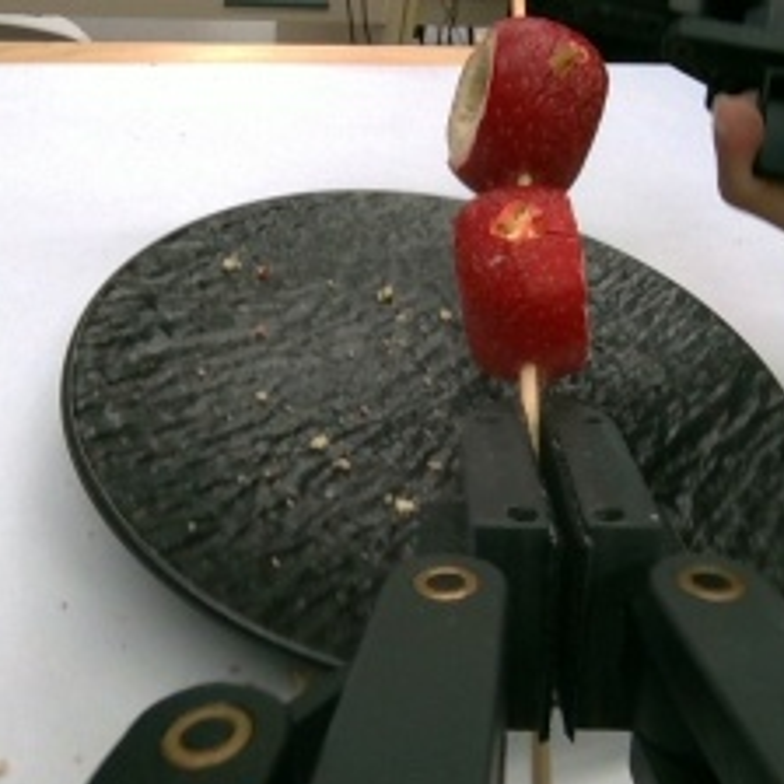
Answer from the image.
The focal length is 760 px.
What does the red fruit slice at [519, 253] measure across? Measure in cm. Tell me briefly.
My estimate is 1.8 cm.
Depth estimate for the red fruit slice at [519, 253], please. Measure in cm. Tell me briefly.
Depth: 10.2 cm.
